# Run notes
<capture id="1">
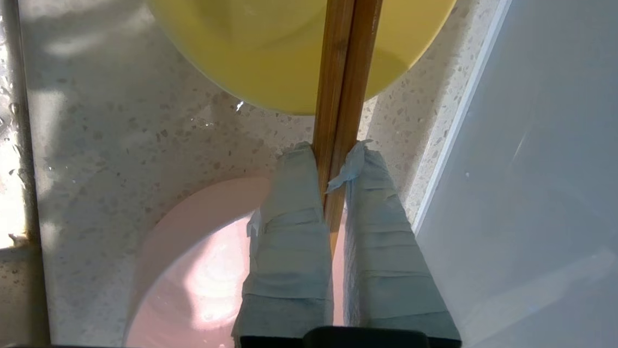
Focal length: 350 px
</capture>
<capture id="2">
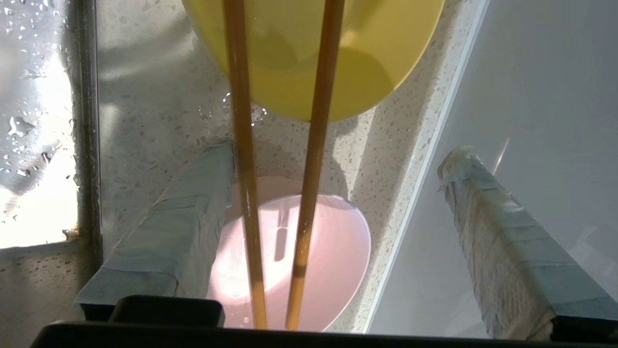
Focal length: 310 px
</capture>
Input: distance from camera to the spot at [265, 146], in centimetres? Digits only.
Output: 18.9
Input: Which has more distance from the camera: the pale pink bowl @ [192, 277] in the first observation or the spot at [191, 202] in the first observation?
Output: pale pink bowl @ [192, 277] in the first observation
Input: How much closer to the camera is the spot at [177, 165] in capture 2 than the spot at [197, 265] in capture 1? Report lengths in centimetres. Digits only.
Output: 2.6
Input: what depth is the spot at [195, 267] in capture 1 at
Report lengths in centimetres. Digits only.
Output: 19.0
